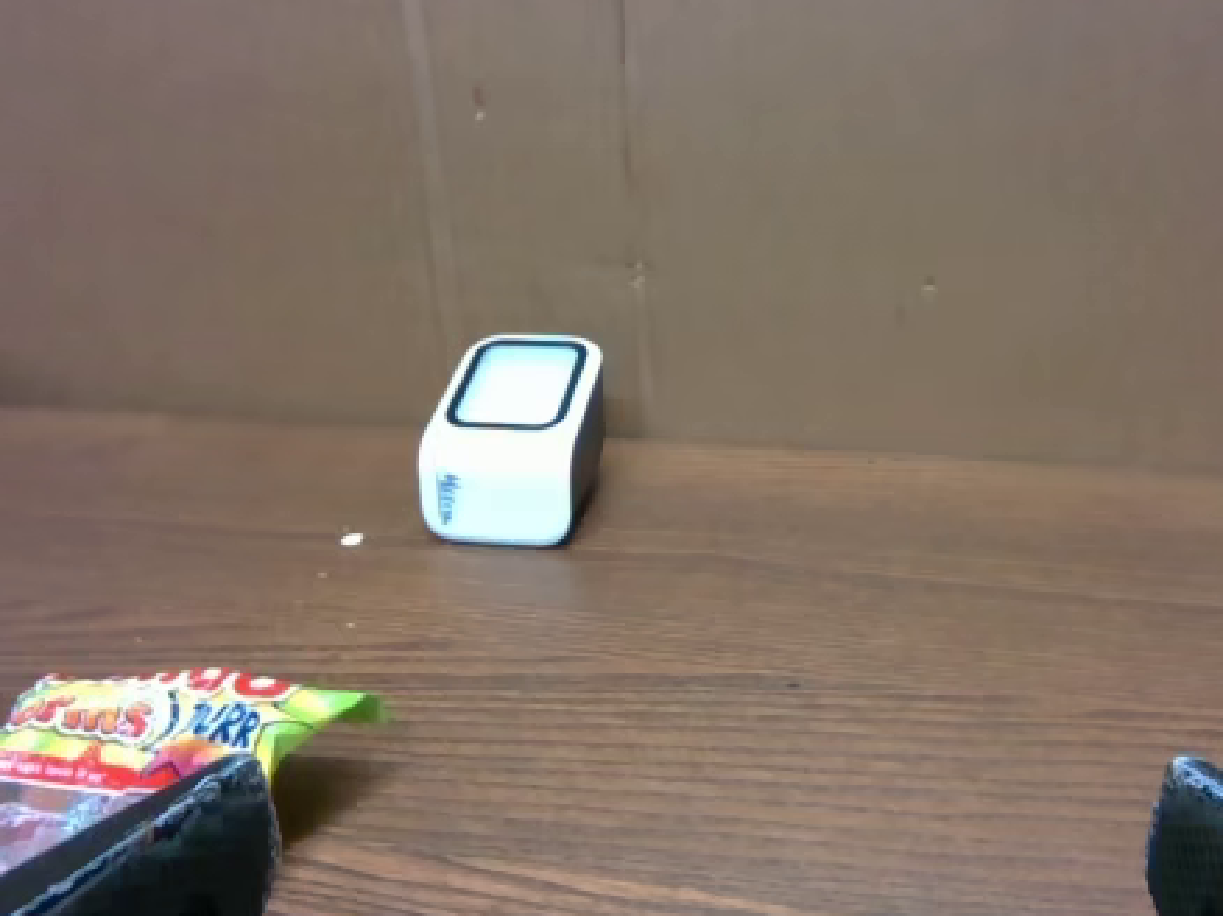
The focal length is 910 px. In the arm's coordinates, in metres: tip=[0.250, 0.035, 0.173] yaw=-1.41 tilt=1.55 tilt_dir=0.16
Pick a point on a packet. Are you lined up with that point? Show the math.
Packet: pixel (110, 738)
Spot straight below the gripper: below the image
Error right in the image: about -0.209 m
Error up in the image: about 0.168 m
Image right, in the arm's axes = (cos(yaw), sin(yaw)) = (cos(-1.41), sin(-1.41)) = (0.160, -0.987)
Image up, in the arm's axes = (-sin(yaw), cos(yaw)) = (0.987, 0.160)
Move = error right * image right + error up * image up = -0.209 * (0.160, -0.987) + 0.168 * (0.987, 0.160) = (0.132, 0.233) m
Goal = tip + move = (0.250, 0.035) + (0.132, 0.233) = (0.382, 0.268) m
Distance to move = sqrt(0.132^2 + 0.233^2) = 0.268 m
Lined up (within 0.02 m)? 0.268 >= 0.02, so no
